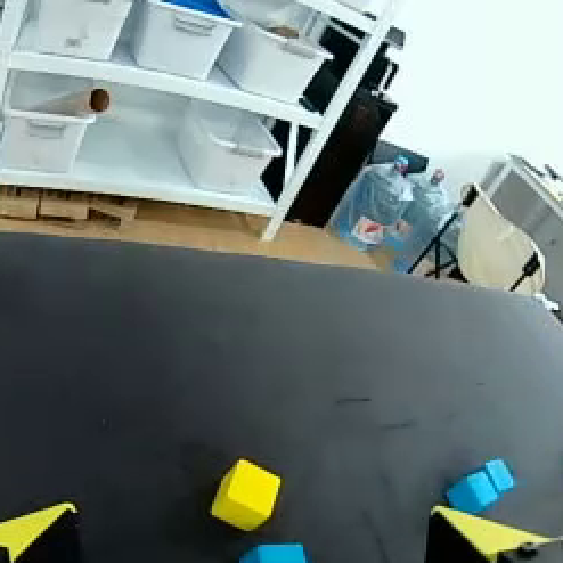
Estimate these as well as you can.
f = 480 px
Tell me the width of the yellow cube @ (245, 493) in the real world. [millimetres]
Just about 36 millimetres.
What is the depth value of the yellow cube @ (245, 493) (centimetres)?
27.7 centimetres.
